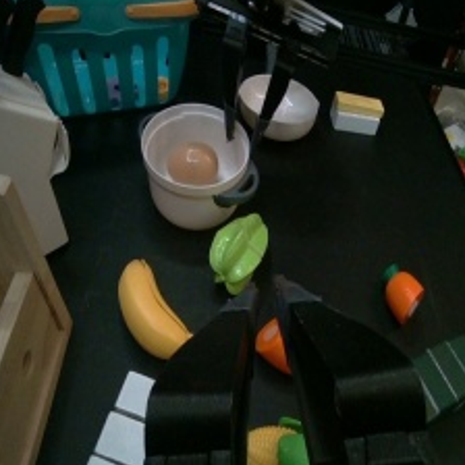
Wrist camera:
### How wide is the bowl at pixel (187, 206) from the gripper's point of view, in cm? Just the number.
10.7

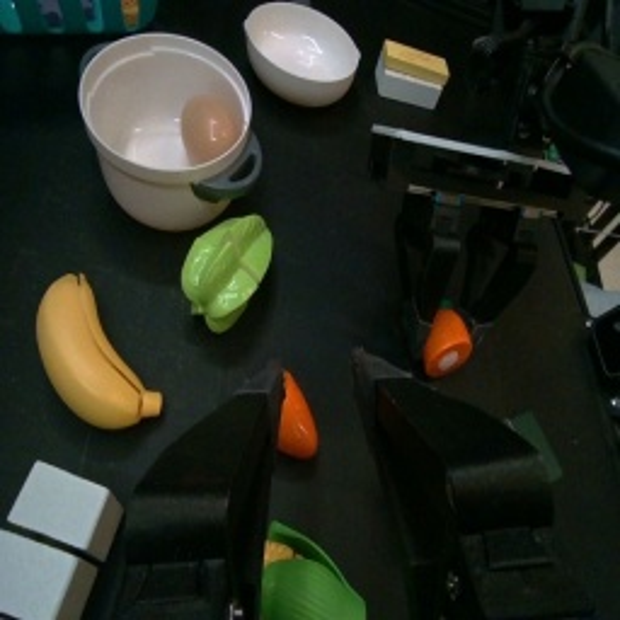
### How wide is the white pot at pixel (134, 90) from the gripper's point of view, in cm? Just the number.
10.8

